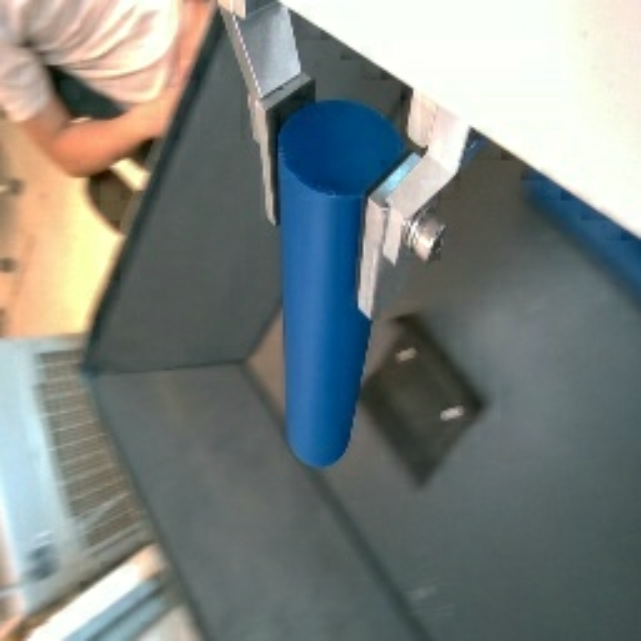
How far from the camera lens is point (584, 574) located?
1.357ft

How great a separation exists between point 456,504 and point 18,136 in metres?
2.917

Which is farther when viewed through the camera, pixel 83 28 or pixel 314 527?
pixel 83 28

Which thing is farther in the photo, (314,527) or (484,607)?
(314,527)

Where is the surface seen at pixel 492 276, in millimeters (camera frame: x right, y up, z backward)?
(207, 38, -450)

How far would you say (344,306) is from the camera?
142 mm

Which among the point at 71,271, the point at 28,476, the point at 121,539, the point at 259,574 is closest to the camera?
the point at 259,574

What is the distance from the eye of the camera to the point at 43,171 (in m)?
2.238

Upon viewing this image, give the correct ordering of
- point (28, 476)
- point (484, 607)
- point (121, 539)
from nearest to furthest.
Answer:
point (484, 607) < point (28, 476) < point (121, 539)

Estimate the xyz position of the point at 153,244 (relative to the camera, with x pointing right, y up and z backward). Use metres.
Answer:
(-0.220, 0.079, -0.537)

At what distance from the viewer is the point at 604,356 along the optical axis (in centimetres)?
40.1

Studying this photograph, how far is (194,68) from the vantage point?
460mm

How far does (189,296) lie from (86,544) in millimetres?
609

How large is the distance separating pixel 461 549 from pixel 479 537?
0.025 metres

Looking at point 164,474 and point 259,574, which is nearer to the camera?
point 259,574

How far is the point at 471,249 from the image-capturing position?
1.509ft

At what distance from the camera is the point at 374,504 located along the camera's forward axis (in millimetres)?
529

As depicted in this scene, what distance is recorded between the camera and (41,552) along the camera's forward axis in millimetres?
815

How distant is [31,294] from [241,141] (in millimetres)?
2451

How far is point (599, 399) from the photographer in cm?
40.3

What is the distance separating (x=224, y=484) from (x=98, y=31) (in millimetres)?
704

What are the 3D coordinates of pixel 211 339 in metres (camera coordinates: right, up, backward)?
(-0.157, -0.022, -0.602)

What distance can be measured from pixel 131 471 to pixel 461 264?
49.1cm
